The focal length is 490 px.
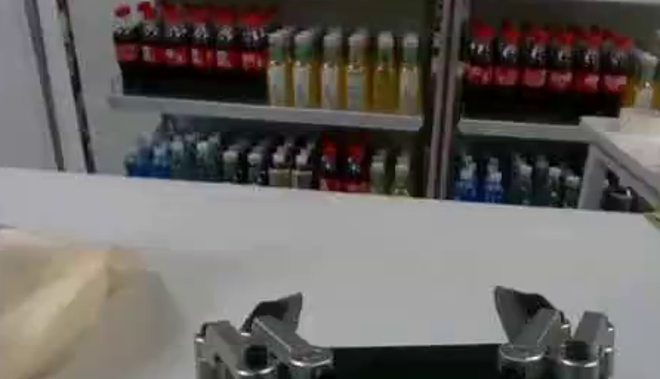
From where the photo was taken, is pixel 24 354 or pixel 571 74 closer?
pixel 24 354

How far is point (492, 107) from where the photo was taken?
4.253 ft

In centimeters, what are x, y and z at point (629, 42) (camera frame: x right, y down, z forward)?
(78.5, -38.8, 120.2)

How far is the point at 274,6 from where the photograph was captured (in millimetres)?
1598

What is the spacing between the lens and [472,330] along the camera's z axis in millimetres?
372

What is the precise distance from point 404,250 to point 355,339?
14.7 cm

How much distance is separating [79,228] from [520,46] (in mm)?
1119

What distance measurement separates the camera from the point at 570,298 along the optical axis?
1.354 feet

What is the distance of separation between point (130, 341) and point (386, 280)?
0.208m

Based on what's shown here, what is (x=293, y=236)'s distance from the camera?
0.520 m

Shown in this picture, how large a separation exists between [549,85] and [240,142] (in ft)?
3.023

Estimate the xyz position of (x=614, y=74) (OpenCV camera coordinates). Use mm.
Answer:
(742, -300, 1199)

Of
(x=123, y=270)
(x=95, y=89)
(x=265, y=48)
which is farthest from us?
(x=95, y=89)

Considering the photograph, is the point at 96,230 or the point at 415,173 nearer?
the point at 96,230

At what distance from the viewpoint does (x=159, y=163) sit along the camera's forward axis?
59.16 inches

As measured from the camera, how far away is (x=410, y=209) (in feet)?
1.907

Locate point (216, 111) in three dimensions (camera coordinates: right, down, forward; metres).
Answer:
(-0.307, -0.214, 1.407)

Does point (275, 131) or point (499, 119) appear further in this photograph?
point (275, 131)

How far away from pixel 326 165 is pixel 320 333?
3.461 feet

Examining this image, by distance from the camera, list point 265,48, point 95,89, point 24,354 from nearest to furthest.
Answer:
point 24,354 < point 265,48 < point 95,89

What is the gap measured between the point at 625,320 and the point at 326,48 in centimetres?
109.9

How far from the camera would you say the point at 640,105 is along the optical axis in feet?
3.954

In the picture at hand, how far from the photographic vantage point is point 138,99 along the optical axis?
4.757 feet
